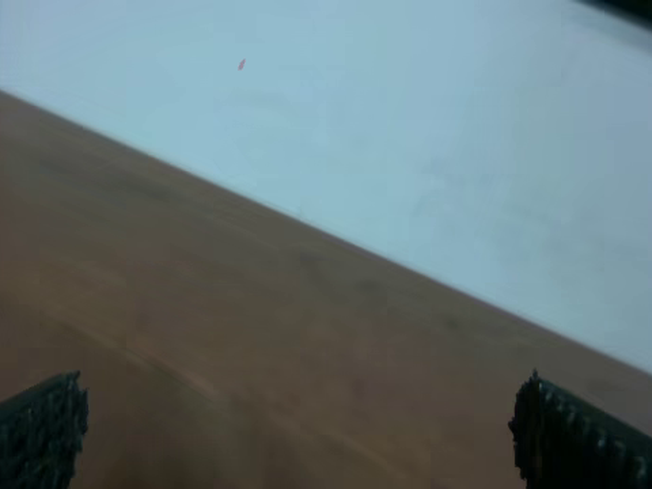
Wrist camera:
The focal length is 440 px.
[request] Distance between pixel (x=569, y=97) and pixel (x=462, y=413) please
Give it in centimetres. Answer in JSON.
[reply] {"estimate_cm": 38.4}
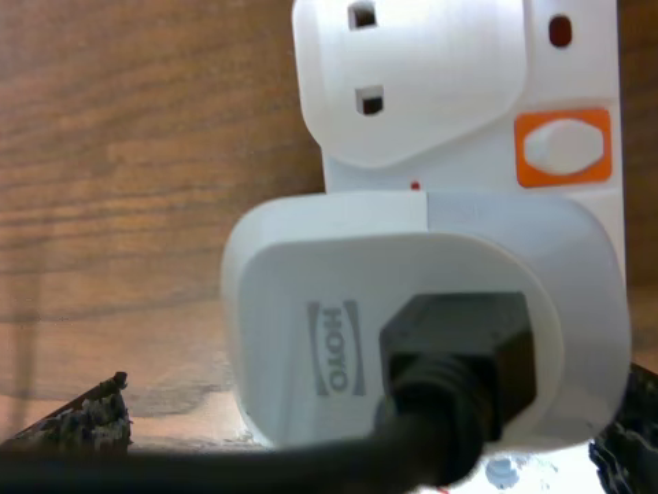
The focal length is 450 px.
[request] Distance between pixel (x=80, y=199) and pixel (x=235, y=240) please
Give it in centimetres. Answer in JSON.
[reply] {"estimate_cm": 9.9}
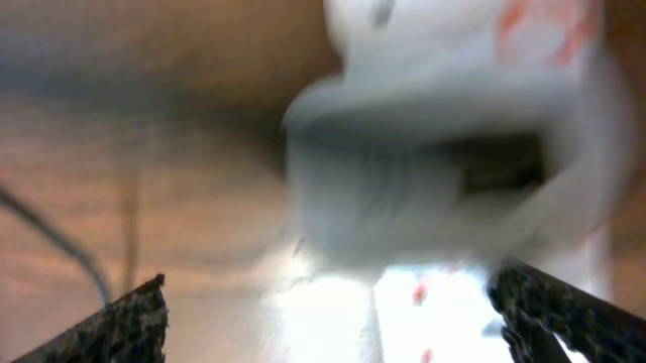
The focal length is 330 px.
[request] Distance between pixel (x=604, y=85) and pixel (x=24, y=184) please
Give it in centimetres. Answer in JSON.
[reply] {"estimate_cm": 27.6}
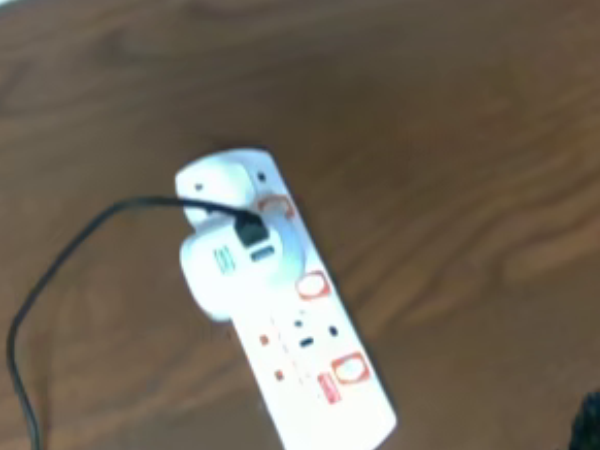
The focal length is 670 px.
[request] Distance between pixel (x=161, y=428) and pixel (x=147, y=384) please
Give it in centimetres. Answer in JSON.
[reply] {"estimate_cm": 2.8}
